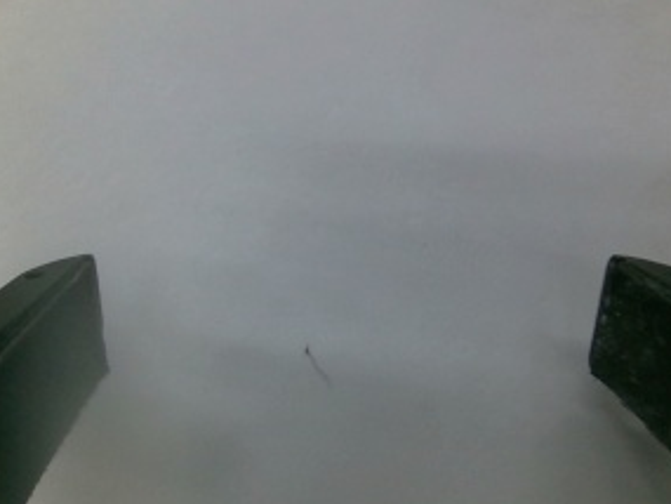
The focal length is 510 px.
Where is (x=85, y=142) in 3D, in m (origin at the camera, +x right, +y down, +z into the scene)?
(-0.084, -0.037, 0.165)

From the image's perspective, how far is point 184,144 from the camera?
16.0 centimetres

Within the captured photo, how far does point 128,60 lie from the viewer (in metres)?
0.186

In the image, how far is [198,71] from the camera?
17.8 centimetres

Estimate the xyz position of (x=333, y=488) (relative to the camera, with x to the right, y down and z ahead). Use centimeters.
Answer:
(-0.1, 4.8, 10.5)

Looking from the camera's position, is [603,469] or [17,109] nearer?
[603,469]

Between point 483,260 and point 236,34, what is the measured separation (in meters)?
0.125

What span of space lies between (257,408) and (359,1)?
0.151 m

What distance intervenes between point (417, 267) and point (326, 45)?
0.093 m

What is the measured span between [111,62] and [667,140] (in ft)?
0.603

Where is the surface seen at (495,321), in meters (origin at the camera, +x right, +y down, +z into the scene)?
(0.036, 0.016, 0.120)

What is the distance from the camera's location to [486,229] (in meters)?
0.133

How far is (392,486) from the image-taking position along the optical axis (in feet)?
0.343

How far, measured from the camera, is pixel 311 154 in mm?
152

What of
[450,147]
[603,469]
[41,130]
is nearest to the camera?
[603,469]

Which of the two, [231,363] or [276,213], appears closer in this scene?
[231,363]

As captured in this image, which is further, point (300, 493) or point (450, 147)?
point (450, 147)

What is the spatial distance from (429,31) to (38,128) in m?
0.140

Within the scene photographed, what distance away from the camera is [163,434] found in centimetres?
11.3

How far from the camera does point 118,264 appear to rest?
0.138 meters

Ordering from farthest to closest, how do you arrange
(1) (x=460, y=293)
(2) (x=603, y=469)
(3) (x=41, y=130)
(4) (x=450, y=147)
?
1. (3) (x=41, y=130)
2. (4) (x=450, y=147)
3. (1) (x=460, y=293)
4. (2) (x=603, y=469)

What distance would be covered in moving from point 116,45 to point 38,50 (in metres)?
0.035

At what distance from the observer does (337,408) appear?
113mm
